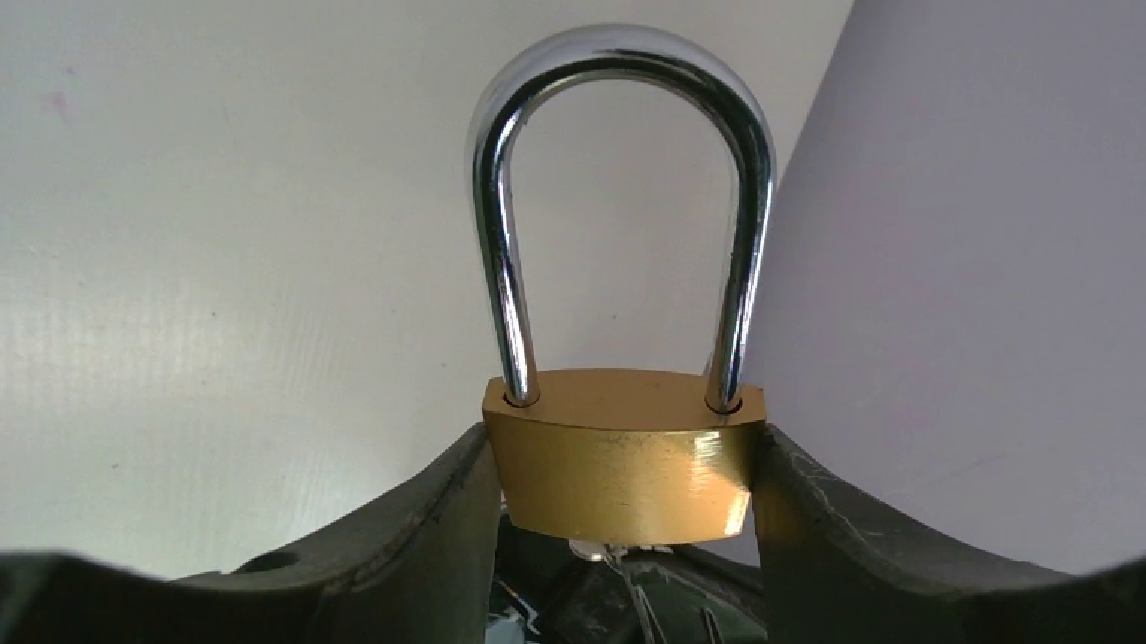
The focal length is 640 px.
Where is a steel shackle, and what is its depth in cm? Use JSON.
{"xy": [594, 52], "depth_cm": 8.9}
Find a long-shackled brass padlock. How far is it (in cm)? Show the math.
Pixel: (625, 446)
Edges: (488, 284), (755, 284)
Apparent size = 755 − 488 = 267 px
True size ≈ 4.7 cm
Distance from the camera = focal length × true size / apparent size = 640 × 4.7 / 267 = 11.3 cm
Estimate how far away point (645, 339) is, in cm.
59.8
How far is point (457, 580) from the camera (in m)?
0.099
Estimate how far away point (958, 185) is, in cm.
62.3
